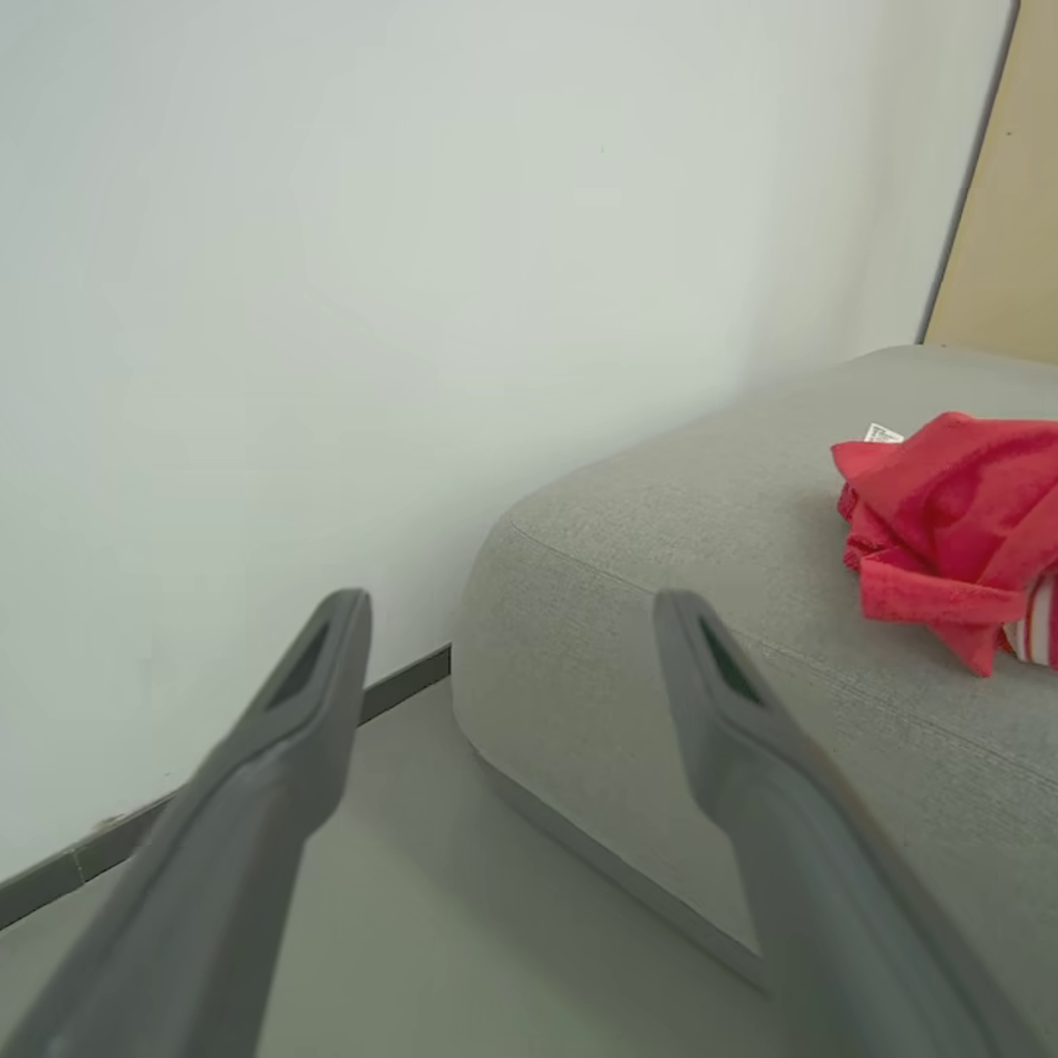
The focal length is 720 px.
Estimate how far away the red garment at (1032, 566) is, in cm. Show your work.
Real size ≈ 14.6 cm
Edges: (1025, 421), (1037, 662)
Apparent size = √((1037 - 1025)² + (662 - 421)²) = 241 px
Depth = focal length · real size / apparent size = 720 · 14.6 / 241 = 43.6 cm
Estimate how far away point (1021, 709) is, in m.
0.419
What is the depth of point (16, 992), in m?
0.562
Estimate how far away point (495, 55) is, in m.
0.676
